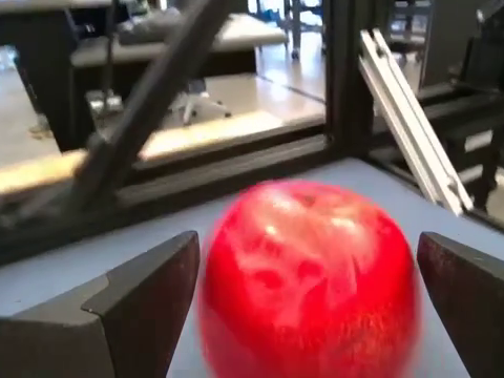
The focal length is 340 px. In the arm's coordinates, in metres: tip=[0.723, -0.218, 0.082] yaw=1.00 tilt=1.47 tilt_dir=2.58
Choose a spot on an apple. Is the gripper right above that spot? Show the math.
Apple: at (310, 277)
Spot straight below the gripper: (307, 251)
Gap right in the image ~ -0.001 m
Gap up in the image ~ -0.019 m
Image right, in the arm's axes = (cos(yaw), sin(yaw)) = (cos(1.00), sin(1.00)) = (0.540, 0.841)
Image up, in the arm's axes = (-sin(yaw), cos(yaw)) = (-0.841, 0.540)
Move = gap right * image right + gap up * image up = -0.001 * (0.540, 0.841) + (-0.019) * (-0.841, 0.540) = (0.015, -0.011) m
Target = tip + move = (0.723, -0.218) + (0.015, -0.011) = (0.738, -0.229) m
Length of the move = sqrt(0.015**2 + (-0.011)**2) = 0.019 m
Lined up (within 0.02 m)? 0.019 < 0.02, so yes
